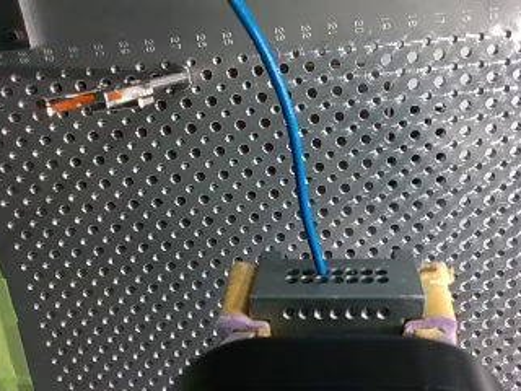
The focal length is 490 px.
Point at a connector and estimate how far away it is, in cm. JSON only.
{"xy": [339, 303], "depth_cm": 11.1}
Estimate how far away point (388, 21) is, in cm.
36.8
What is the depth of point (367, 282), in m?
0.117
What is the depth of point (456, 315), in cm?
45.0
